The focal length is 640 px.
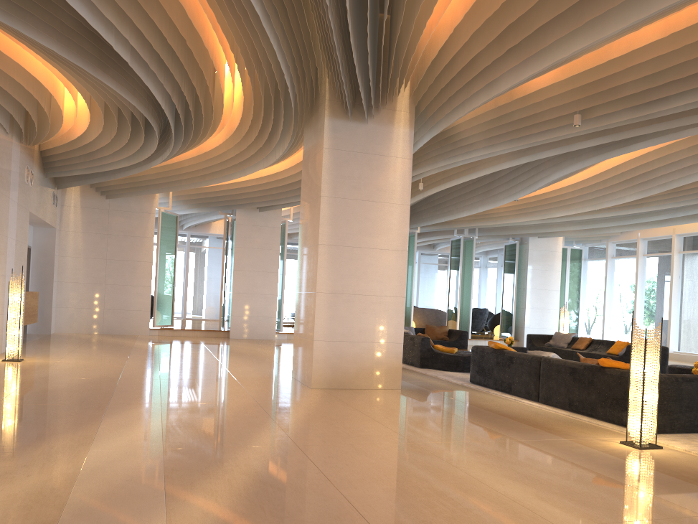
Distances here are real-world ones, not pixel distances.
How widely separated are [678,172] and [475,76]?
223 inches

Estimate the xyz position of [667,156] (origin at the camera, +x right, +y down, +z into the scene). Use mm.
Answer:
(5383, -1774, 10719)

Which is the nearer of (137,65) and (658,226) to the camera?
(137,65)

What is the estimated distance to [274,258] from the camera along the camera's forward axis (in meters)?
17.8

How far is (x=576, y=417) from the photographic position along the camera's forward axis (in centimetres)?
679

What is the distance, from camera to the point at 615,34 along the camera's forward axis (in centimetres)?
582

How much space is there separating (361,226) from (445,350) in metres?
3.96

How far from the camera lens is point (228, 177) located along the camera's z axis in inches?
522

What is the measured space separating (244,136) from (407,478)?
8482mm

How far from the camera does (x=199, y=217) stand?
20.7m

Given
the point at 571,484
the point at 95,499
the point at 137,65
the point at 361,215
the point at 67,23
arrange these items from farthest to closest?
the point at 361,215, the point at 137,65, the point at 67,23, the point at 571,484, the point at 95,499

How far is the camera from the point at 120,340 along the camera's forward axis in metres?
14.8

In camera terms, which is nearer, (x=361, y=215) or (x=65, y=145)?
(x=361, y=215)

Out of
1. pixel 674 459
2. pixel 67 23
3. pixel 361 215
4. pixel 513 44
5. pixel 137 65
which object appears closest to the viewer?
pixel 674 459

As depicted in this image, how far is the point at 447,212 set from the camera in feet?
55.9

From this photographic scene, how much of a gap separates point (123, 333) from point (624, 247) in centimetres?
1503

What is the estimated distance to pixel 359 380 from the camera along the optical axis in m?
8.36

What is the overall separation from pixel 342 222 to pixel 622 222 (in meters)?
10.7

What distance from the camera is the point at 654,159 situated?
11.1m

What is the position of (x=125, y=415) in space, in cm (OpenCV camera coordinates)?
(-205, 141, 585)

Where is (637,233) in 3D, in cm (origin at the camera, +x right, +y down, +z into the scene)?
(867, -85, 1895)

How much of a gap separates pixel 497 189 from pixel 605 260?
8264 mm

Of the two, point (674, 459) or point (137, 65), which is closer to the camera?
point (674, 459)
